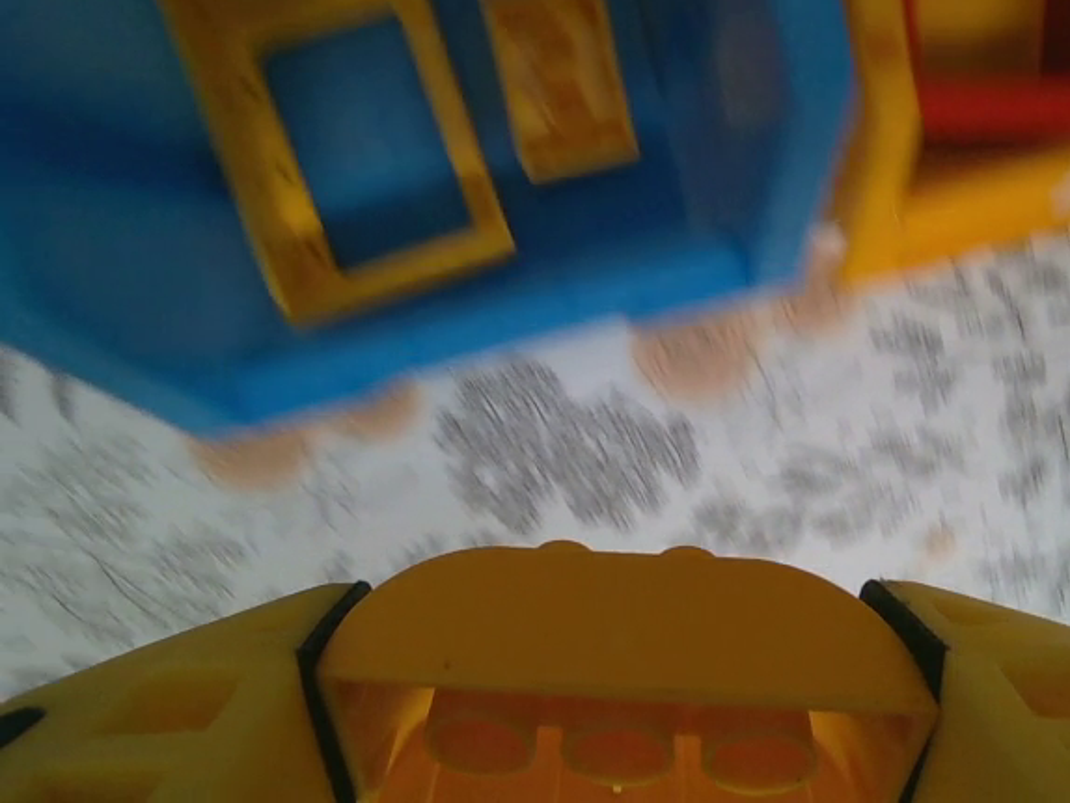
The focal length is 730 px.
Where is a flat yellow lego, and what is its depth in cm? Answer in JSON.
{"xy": [562, 66], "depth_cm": 20.2}
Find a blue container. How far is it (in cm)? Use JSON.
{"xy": [783, 133], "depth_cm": 13.1}
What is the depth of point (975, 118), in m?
0.197
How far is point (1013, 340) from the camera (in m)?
0.241
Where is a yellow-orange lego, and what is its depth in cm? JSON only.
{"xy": [625, 617], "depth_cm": 8.1}
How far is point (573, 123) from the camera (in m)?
0.204
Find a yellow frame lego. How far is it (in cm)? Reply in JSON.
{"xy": [308, 265], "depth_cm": 21.1}
